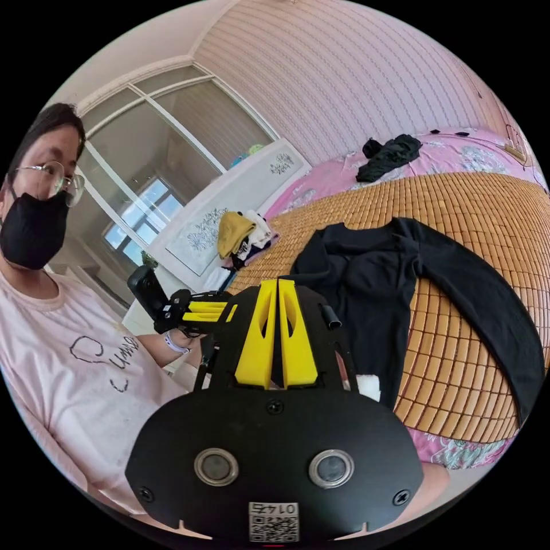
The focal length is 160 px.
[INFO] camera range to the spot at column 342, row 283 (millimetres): 395
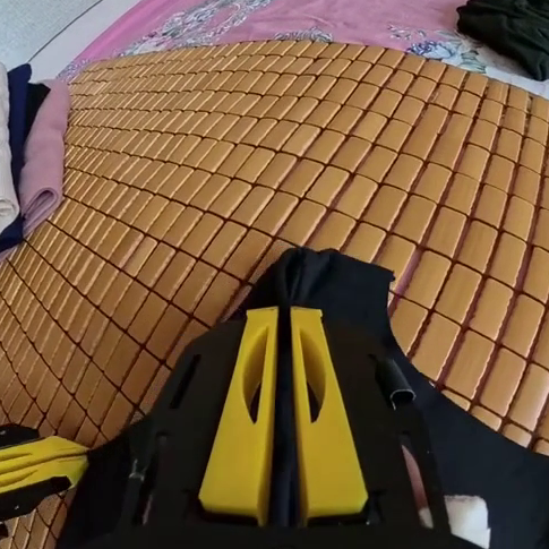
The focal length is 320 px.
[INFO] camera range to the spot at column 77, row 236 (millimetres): 320
